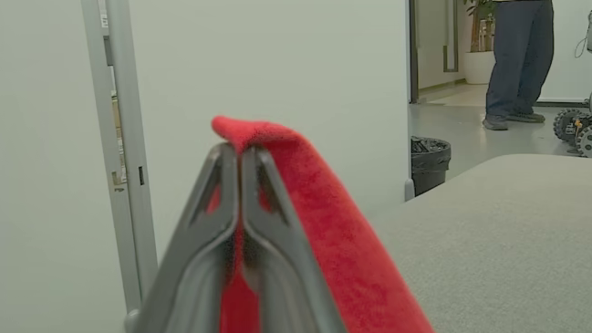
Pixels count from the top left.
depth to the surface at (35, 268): 67 centimetres
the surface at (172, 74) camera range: 82 centimetres
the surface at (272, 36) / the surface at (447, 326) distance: 70 centimetres
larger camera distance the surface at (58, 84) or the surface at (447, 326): the surface at (58, 84)
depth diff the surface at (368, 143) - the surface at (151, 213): 54 centimetres
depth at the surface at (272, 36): 101 centimetres
